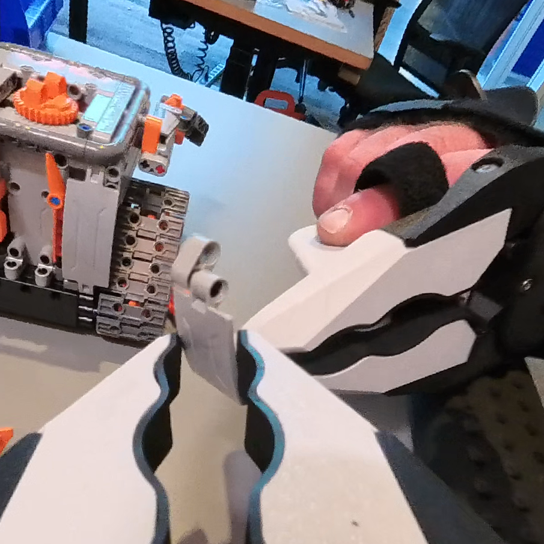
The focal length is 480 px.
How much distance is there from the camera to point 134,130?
0.256m

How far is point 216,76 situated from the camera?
2.895 meters

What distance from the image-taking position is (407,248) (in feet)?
0.530

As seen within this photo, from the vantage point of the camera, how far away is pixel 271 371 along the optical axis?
11.1 cm

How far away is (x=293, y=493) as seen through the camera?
75 mm

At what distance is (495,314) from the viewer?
7.83 inches

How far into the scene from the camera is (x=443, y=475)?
10.40 inches

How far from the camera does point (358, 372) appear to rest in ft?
0.572
